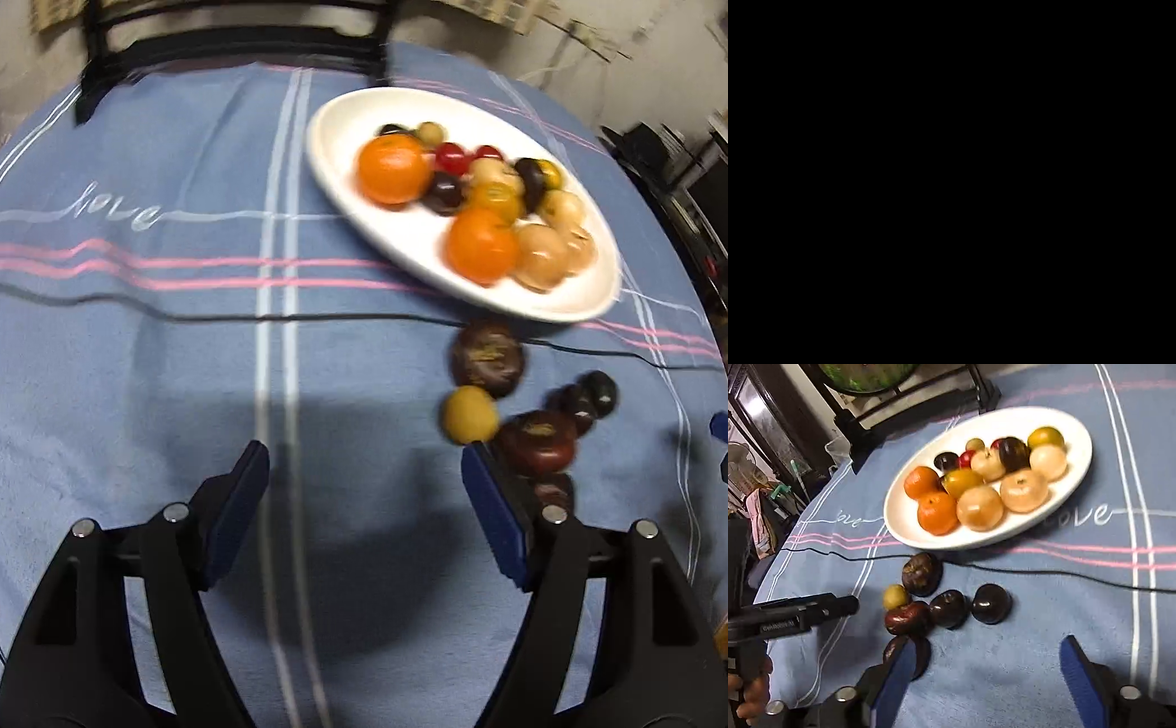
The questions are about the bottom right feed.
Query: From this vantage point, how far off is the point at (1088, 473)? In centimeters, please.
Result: approx. 24.1 centimeters
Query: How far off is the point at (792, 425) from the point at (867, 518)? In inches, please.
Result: approx. 56.3 inches
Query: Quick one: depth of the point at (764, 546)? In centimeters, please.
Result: approx. 180.8 centimeters
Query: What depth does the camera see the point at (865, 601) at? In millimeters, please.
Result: approx. 296 millimeters
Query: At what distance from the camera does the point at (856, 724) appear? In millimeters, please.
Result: approx. 64 millimeters
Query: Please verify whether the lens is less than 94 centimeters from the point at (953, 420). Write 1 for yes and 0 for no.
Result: 1
